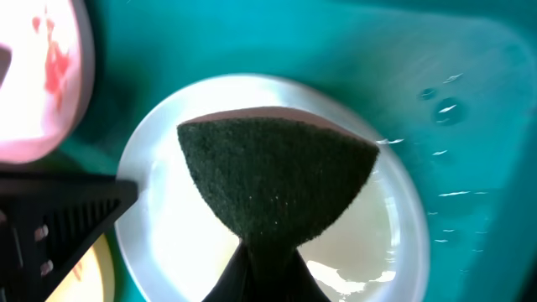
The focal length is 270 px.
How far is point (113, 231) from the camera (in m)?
0.214
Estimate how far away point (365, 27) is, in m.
0.137
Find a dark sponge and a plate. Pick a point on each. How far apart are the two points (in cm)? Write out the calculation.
Dark sponge: pixel (280, 170), depth ≈ 7.1 cm
Plate: pixel (366, 258), depth ≈ 15.9 cm
Difference in the image plane ≈ 8.1 cm
Depth difference = 15.9 - 7.1 = 8.8 cm
Straight-line distance = √(difference in the image plane² + depth difference²) = √(8.1² + 8.8²) = 12.0 cm
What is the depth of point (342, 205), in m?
0.072
